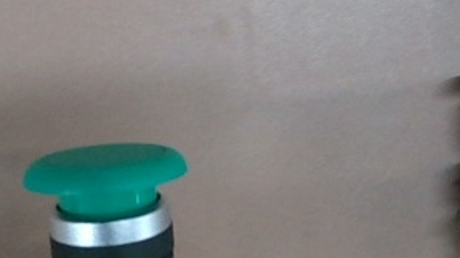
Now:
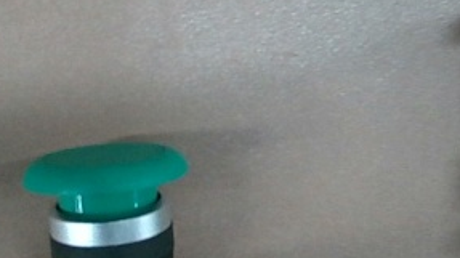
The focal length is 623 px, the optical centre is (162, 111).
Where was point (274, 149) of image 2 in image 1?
[321, 163]
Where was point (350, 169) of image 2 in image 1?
[370, 177]
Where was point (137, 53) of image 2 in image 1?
[233, 96]
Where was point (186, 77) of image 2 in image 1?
[265, 113]
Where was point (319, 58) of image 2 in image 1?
[353, 103]
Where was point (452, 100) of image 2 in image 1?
[439, 134]
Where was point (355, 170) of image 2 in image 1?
[373, 178]
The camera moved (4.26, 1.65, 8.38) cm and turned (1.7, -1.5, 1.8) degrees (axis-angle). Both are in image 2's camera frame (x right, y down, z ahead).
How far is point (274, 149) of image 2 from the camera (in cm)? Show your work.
Match in image 1: (321, 163)
Lens distortion: small
Without the rotation = (321, 163) rotated by (-1.7, 1.5, -1.8) degrees = (341, 177)
Disparity in x = 341 − 274 = 67 px
Pixels from centre = 341 − 162 = 179 px
Depth = (focal length × move right − pixels from centre × move ahead) / disparity = (623 × 4.26 − 179 × 8.38) / 67 = (2653.98 − 1500.02) / 67 = 1153.96 / 67 = 17.2 cm
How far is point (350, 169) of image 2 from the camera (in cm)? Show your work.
Match in image 1: (370, 177)
Lens distortion: small
Without the rotation = (370, 177) rotated by (-1.7, 1.5, -1.8) degrees = (391, 190)
Disparity in x = 391 − 350 = 41 px
Pixels from centre = 391 − 162 = 229 px
Depth = (focal length × move right − pixels from centre × move ahead) / disparity = (623 × 4.26 − 229 × 8.38) / 41 = (2653.98 − 1919.02) / 41 = 734.96 / 41 = 17.9 cm
